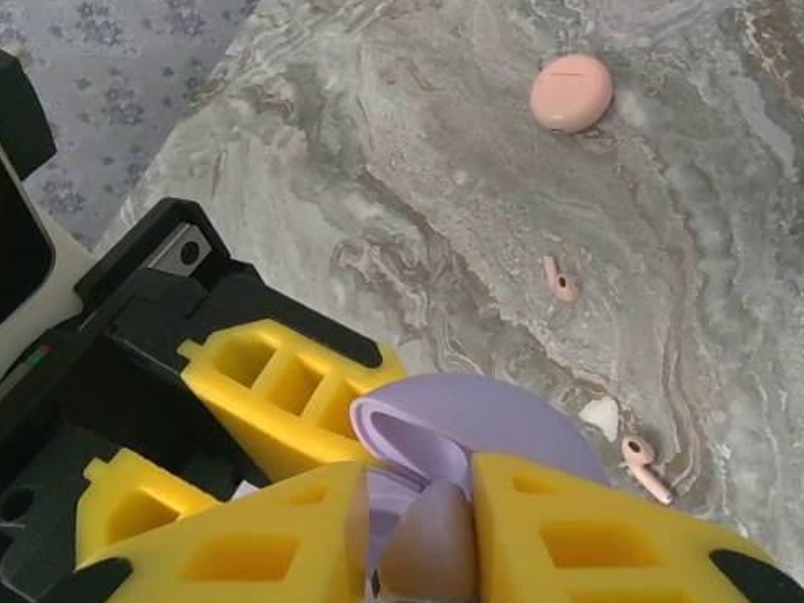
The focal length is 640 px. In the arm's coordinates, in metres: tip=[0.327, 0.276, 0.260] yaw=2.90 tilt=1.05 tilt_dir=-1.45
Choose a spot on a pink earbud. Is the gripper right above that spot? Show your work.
Pink earbud: pixel (559, 280)
Where the gripper would land: (445, 491)
Offset right in the image: about -0.046 m (measured parallel to the ground, though from here the point appears right of the landing spot)
Offset up in the image: about 0.137 m
Image right, in the arm's axes = (cos(yaw), sin(yaw)) = (cos(2.90), sin(2.90)) = (-0.971, 0.239)
Image up, in the arm's axes = (-sin(yaw), cos(yaw)) = (-0.239, -0.971)
Move = offset right * image right + offset up * image up = -0.046 * (-0.971, 0.239) + 0.137 * (-0.239, -0.971) = (0.012, -0.144) m
New position = tip + move = (0.327, 0.276) + (0.012, -0.144) = (0.339, 0.132) m
Length of the move = sqrt(0.012^2 + (-0.144)^2) = 0.144 m
Lined up (within 0.02 m)? 0.144 >= 0.02, so no
